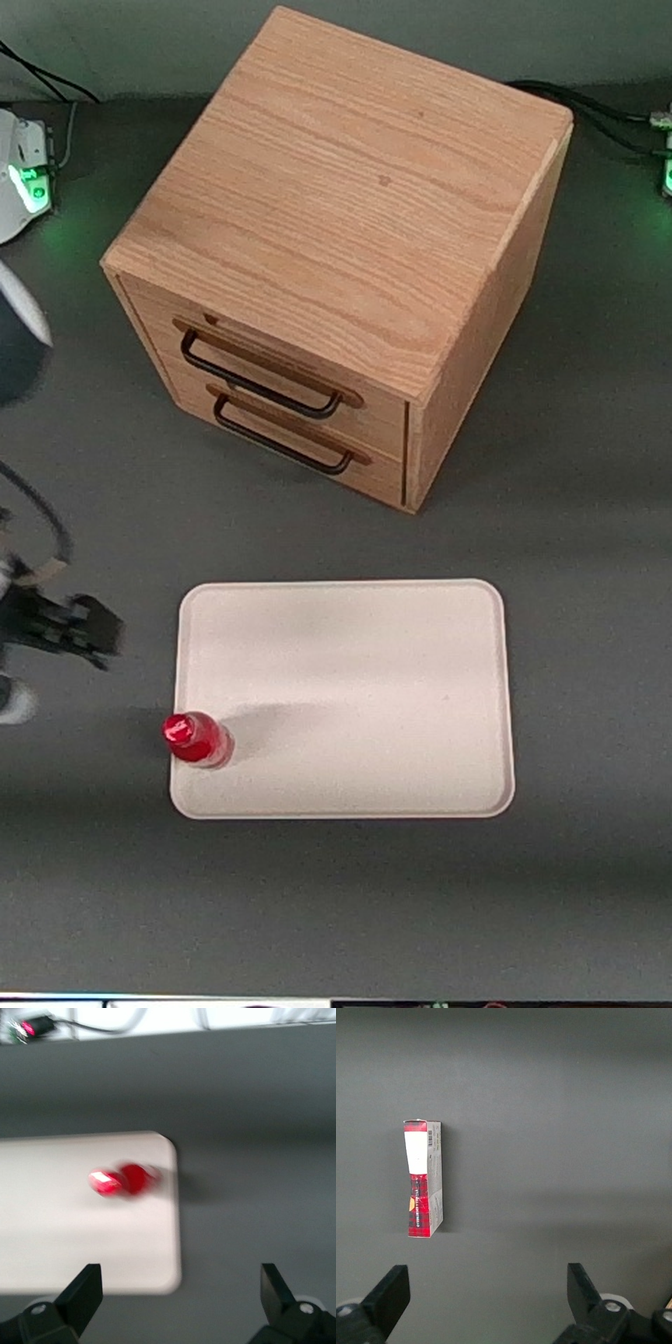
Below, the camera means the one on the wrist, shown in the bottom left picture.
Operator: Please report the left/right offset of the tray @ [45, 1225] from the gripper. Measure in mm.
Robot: That's 255 millimeters left.
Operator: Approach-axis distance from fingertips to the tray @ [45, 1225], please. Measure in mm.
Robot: It's 309 millimeters.
